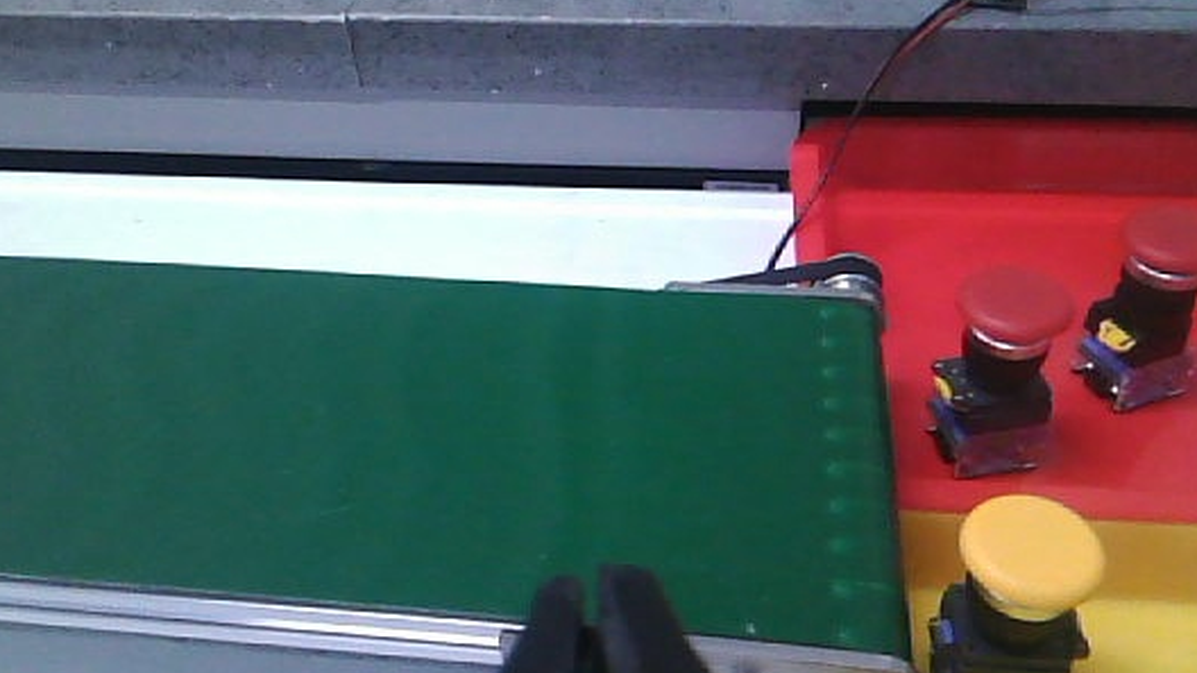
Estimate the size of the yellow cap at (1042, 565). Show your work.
True span ≈ 3.7 cm
Edges: (988, 500), (1075, 605)
Span in pixels = √((1075 − 988)² + (605 − 500)²) = 136 px
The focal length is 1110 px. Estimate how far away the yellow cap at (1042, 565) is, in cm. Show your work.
Depth = focal length × true span / span in pixels = 1110 × 3.7 / 136 = 30.2 cm
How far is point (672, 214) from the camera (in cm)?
58.2
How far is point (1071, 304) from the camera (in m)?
0.387
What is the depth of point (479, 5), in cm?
55.0
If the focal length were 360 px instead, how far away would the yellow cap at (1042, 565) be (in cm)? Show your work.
Depth = focal length × true span / span in pixels = 360 × 3.7 / 136 = 9.8 cm
